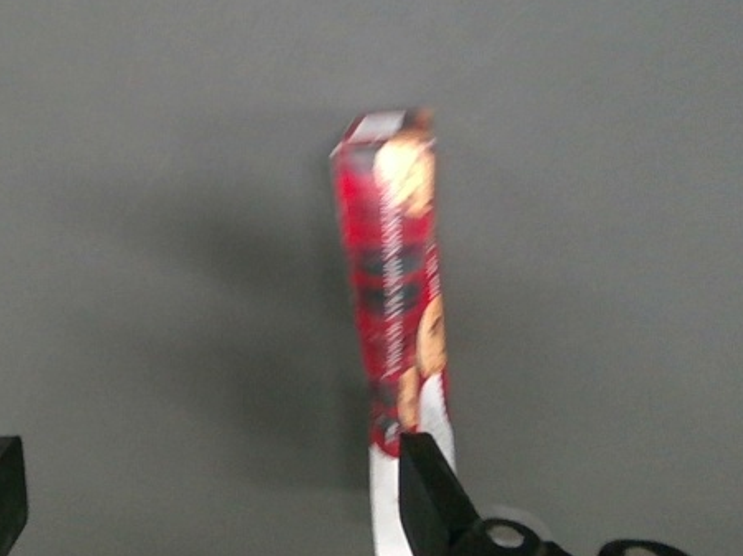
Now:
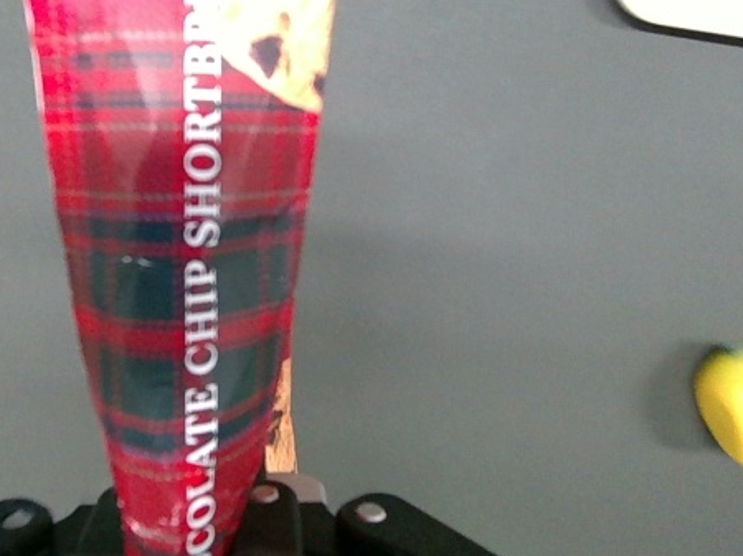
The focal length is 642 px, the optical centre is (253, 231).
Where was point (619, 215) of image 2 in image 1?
out of view
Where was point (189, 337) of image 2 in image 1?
moved
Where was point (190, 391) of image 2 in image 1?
moved
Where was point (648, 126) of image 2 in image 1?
out of view
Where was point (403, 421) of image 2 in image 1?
[588, 464]
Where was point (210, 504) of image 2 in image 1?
moved
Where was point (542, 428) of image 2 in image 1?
out of view
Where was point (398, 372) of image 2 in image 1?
[598, 410]
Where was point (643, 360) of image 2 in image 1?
out of view
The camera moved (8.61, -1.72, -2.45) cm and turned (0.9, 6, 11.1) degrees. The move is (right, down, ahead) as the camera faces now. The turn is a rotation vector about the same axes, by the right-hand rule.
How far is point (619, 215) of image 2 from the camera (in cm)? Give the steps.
In image 1: out of view, so can't triangulate
Estimated depth ≈ 39.2 cm
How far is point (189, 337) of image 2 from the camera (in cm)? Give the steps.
In image 1: it moved, so can't triangulate
Estimated depth ≈ 8.9 cm
